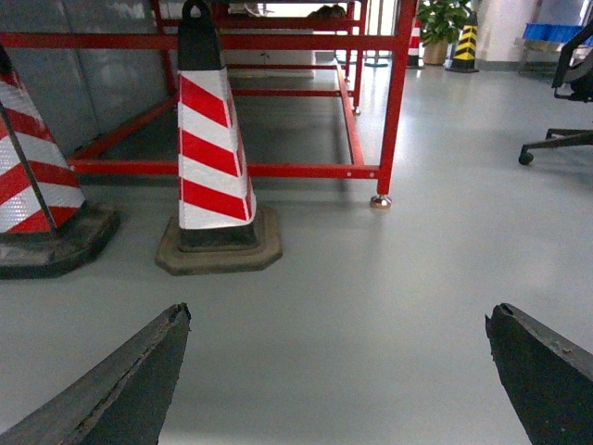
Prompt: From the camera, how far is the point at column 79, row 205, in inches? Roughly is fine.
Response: 45 in.

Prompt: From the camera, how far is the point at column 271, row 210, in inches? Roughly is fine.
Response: 51 in.

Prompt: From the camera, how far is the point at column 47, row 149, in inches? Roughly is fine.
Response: 41 in.

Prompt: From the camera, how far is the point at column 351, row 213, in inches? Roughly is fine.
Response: 53 in.

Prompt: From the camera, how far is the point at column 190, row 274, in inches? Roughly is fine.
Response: 41 in.

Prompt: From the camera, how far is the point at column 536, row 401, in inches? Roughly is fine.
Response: 3 in.

